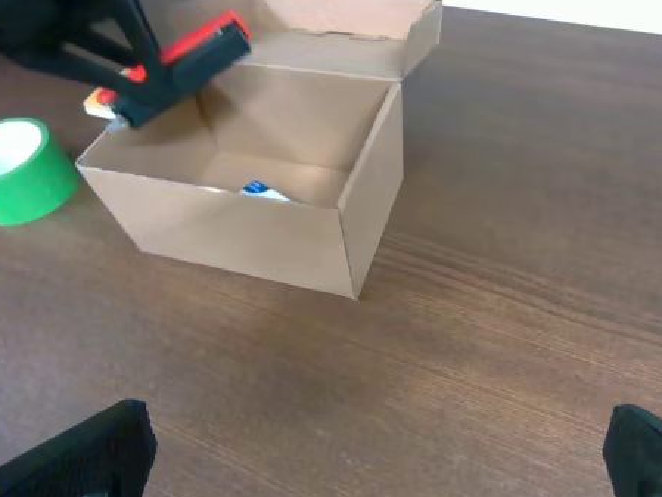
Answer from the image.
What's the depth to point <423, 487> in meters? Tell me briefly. Roughly 0.275m from the viewpoint.
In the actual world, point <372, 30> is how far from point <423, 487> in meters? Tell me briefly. Estimated: 0.397m.
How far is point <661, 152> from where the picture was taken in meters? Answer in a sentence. Its depth is about 0.406m.
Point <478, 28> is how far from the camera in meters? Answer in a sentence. Point <478, 28> sits about 0.571m away.
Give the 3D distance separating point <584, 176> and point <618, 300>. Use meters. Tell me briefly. About 0.128m.
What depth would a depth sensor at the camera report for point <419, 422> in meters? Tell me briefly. Estimated at 0.298m.
